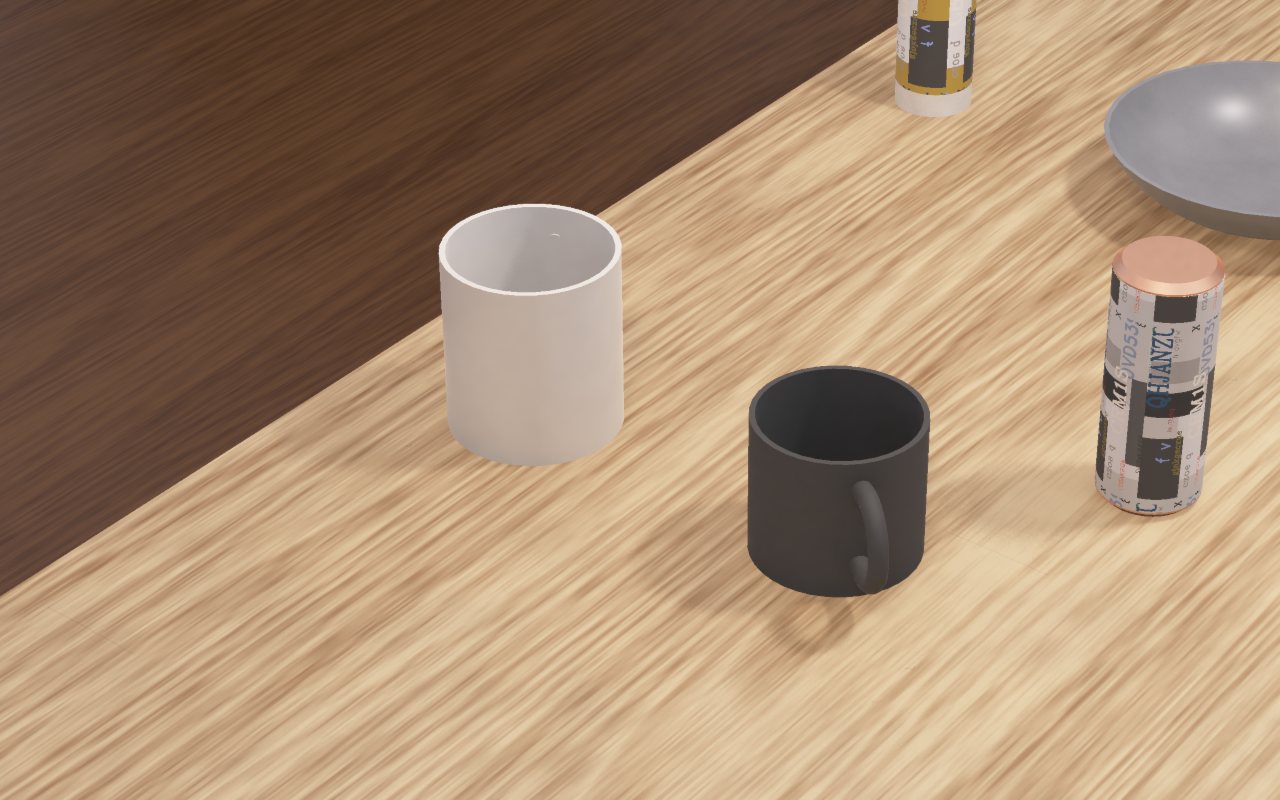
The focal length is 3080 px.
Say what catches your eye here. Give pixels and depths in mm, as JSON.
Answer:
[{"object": "mug", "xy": [837, 502], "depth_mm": 1439}]

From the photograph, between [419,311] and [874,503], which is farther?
[419,311]

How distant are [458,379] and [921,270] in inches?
12.03

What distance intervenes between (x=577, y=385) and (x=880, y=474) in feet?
0.61

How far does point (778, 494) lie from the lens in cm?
145.1

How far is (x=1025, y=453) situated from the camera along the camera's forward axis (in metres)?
1.57

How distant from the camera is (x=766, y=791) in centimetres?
135.0

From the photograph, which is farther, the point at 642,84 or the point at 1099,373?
the point at 642,84

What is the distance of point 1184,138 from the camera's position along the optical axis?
1.83 meters

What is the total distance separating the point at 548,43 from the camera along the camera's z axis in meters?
3.81

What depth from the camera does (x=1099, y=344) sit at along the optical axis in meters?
1.66

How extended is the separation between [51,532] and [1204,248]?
1.70m

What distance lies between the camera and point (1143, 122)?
1816mm

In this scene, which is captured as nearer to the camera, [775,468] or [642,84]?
[775,468]

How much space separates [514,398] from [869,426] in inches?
7.05

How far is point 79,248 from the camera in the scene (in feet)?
11.13

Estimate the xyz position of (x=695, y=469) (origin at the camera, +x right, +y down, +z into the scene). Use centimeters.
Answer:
(2.8, 3.5, 156.1)

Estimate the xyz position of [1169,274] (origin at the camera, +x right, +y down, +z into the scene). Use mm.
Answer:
(250, -59, 1456)
